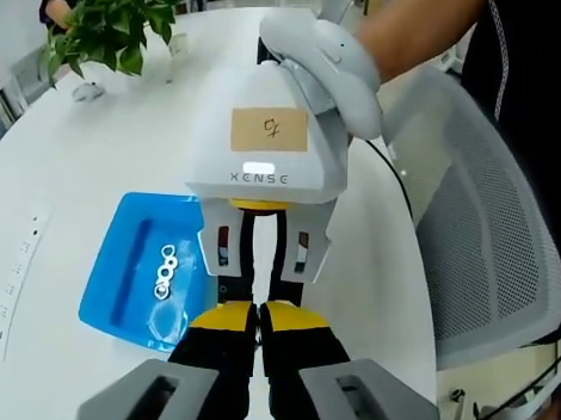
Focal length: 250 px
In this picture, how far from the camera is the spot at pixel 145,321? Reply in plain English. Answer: Relative to the camera, the spot at pixel 145,321 sits at a depth of 22.9 centimeters.
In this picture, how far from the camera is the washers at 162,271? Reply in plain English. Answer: Relative to the camera, the washers at 162,271 sits at a depth of 26.7 centimeters.
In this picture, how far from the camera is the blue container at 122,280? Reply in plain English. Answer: Relative to the camera, the blue container at 122,280 sits at a depth of 25.0 centimeters.
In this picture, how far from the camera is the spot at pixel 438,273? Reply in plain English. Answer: Relative to the camera, the spot at pixel 438,273 sits at a depth of 29.0 centimeters.
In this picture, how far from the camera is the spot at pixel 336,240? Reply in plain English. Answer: Relative to the camera, the spot at pixel 336,240 sits at a depth of 30.4 centimeters.
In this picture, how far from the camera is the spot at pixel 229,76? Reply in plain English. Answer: Relative to the camera, the spot at pixel 229,76 sits at a depth of 56.0 centimeters.
